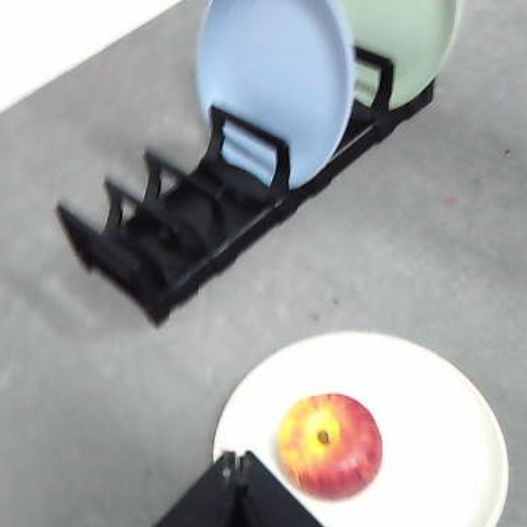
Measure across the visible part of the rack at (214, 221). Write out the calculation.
Actual size ≈ 13.0 cm
Edge pixels: (209, 115), (290, 214)
Size in the image = √((290 - 209)² + (214 - 115)²) = 128 px
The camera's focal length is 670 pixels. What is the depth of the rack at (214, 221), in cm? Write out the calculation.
Depth = focal length × actual size / size in the image = 670 × 13.0 / 128 = 68.0 cm
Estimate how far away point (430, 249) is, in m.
0.595
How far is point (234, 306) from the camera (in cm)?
59.4
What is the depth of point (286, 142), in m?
0.600
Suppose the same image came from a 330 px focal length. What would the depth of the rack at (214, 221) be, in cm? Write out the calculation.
Depth = focal length × actual size / size in the image = 330 × 13.0 / 128 = 33.5 cm
